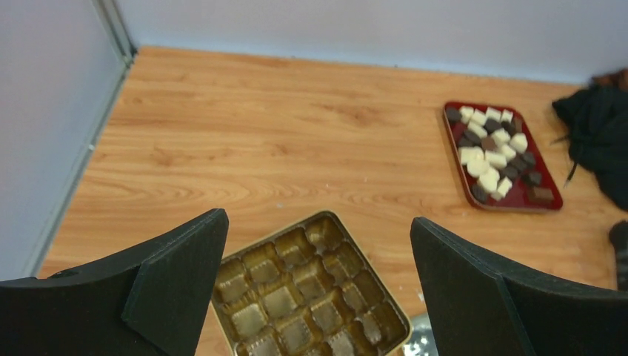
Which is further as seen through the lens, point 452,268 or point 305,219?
point 305,219

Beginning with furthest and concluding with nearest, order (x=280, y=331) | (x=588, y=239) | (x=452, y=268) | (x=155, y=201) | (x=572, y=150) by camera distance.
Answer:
(x=572, y=150) → (x=588, y=239) → (x=155, y=201) → (x=280, y=331) → (x=452, y=268)

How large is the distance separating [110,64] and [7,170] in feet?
0.977

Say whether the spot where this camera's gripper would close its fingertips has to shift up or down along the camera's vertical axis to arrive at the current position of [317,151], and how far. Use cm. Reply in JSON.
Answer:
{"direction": "up", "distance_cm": 6.8}

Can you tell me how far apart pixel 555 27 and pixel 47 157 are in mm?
943

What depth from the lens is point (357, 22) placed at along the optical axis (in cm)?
62.9

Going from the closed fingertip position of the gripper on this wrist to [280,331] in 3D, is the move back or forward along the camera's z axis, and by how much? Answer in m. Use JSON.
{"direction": "forward", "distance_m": 0.221}

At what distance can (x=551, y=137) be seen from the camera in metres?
0.631

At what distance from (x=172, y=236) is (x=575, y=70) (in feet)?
3.143

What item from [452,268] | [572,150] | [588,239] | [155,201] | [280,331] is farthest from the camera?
[572,150]

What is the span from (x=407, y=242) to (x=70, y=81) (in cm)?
57.4

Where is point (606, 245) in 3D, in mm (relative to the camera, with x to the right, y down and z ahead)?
(461, 102, 507)

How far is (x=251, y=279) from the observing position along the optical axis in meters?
0.392

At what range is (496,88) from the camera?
69.6 centimetres

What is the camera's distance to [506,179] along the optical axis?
0.526 m

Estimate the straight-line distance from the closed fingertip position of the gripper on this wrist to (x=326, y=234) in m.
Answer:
0.277

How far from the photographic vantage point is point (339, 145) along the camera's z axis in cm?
55.1

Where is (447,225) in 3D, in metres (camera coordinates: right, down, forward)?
(0.197, 0.067, 0.490)

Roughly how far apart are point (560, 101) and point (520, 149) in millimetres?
182

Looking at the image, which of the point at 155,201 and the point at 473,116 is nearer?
the point at 155,201

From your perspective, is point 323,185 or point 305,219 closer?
point 305,219

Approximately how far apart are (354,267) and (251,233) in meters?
0.150

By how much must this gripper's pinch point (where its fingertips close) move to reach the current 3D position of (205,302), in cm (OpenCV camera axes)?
(-4.4, 2.9, -2.5)

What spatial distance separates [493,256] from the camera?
0.093 metres

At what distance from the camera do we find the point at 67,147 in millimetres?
484

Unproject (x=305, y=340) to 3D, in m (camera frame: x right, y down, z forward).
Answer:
(-0.016, 0.184, 0.367)

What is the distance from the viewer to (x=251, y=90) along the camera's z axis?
23.53 inches
